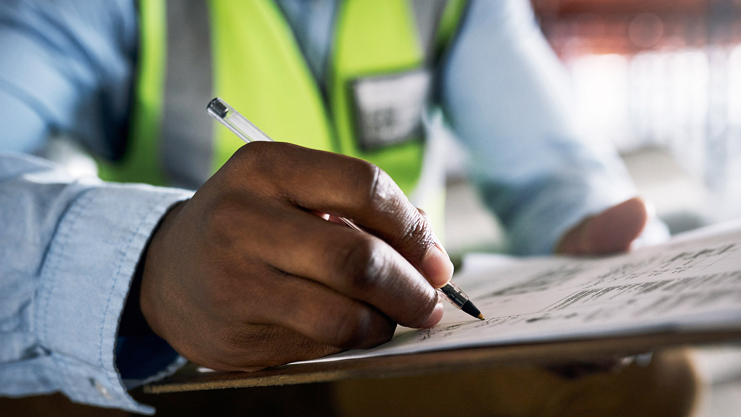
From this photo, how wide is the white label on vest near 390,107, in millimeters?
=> The span of the white label on vest near 390,107 from edge to edge is 93 mm.
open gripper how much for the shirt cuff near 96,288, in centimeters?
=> The real width of the shirt cuff near 96,288 is roughly 6.9 cm.
